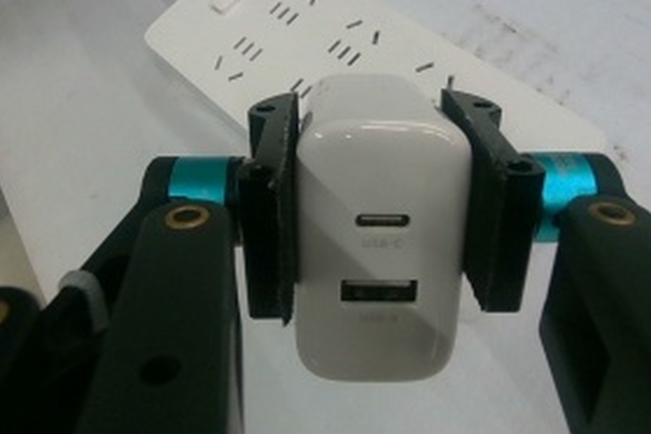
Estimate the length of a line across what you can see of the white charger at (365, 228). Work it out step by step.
Real size ≈ 3.1 cm
Opposite edges: (300, 226), (463, 231)
Size in pixels = √((463 − 300)² + (231 − 226)²) = 163 px
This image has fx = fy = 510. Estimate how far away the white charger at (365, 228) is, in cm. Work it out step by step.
Distance from the camera = focal length × real size / size in pixels = 510 × 3.1 / 163 = 9.7 cm
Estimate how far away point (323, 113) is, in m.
0.10
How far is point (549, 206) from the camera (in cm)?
8.7
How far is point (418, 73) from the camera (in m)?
0.21
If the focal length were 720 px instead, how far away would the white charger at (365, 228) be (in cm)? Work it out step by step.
Distance from the camera = focal length × real size / size in pixels = 720 × 3.1 / 163 = 13.7 cm
